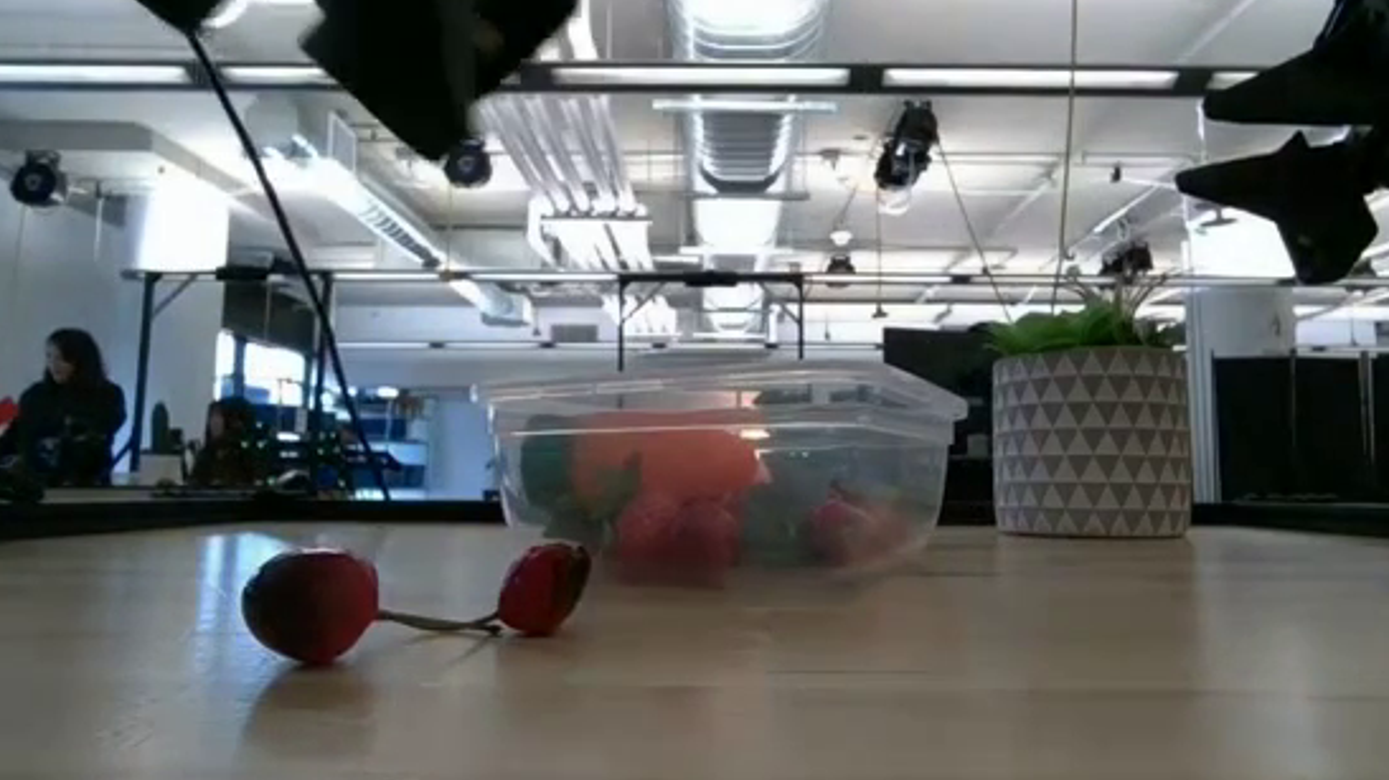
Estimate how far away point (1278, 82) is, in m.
0.374
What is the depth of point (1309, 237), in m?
0.423
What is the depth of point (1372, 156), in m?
0.409
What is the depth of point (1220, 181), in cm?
42.1
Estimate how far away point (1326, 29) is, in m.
0.431
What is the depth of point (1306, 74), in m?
0.370
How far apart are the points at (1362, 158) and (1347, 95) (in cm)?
7.0
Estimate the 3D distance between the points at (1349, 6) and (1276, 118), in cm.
10.6
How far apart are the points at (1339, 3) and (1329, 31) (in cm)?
1.6
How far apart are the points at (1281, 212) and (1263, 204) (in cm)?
1.0
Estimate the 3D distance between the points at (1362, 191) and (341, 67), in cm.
47.7
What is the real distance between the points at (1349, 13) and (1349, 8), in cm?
0.2
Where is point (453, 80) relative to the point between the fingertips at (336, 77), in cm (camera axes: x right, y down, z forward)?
1.3, -1.0, 2.8
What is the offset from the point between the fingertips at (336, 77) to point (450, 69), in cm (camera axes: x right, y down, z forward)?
1.2, -1.3, 2.9
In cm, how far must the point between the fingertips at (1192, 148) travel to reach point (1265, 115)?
3.8
